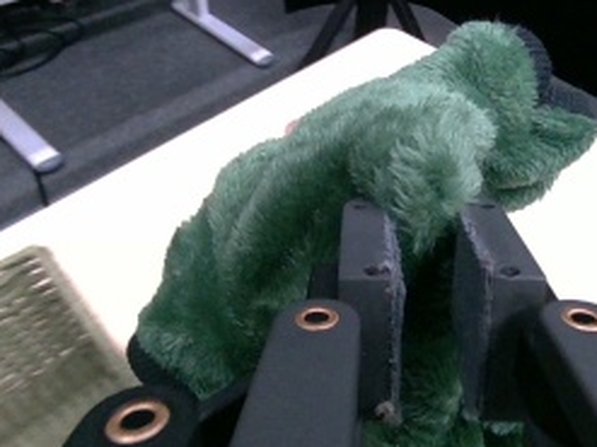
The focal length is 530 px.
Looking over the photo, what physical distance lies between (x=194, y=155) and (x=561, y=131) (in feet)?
1.457

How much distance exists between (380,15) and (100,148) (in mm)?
949

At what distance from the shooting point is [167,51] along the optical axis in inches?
71.00

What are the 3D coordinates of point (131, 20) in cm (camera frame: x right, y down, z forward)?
(-58.4, -72.3, 193.2)

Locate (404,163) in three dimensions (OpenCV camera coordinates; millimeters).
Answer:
(20, -11, 94)

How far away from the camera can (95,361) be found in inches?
15.68

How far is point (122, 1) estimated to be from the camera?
200.7 centimetres

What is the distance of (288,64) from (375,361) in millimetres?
1783

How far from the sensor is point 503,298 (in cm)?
7.4

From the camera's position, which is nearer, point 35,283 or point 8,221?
point 35,283

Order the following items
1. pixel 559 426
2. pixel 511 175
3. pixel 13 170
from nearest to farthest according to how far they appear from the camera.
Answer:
pixel 559 426 → pixel 511 175 → pixel 13 170

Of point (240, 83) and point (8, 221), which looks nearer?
point (8, 221)

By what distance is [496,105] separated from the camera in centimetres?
13.7

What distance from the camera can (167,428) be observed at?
60 mm

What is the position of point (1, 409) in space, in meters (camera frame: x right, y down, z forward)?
(-0.192, 0.122, 0.378)

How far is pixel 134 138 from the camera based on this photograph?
1.526m

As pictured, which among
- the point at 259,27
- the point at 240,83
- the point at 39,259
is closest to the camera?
the point at 39,259

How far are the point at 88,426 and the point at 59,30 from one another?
2.086m

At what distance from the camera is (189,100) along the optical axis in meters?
1.640

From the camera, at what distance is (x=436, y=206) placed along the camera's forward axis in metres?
0.095

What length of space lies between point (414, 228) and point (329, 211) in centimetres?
2.9

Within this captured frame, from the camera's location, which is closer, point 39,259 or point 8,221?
point 39,259

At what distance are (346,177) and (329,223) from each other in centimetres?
1.3
